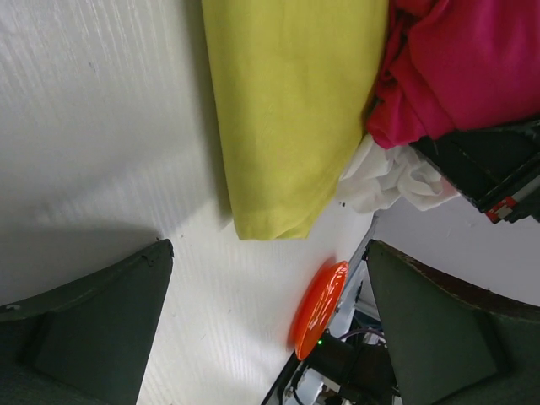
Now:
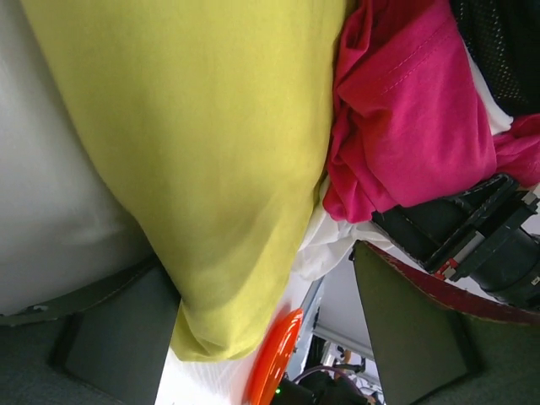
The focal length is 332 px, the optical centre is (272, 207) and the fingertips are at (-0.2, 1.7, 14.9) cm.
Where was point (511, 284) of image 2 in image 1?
out of view
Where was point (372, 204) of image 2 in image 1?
[422, 125]
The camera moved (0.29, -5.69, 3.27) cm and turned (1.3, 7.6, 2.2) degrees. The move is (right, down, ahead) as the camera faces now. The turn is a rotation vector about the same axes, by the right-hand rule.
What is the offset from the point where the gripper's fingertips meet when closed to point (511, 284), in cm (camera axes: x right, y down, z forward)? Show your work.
Match in image 1: out of view, so can't triangulate
Estimated depth ≈ 26.4 cm
Right of the camera ≈ 19.3 cm
Down from the camera ≈ 6.2 cm
From the fingertips = (right, down, depth) - fingertips = (19.3, 6.2, 26.4) - (-0.2, 1.7, 14.9) = (19.5, 4.5, 11.5) cm
If I closed now, would that point be between the fingertips? no
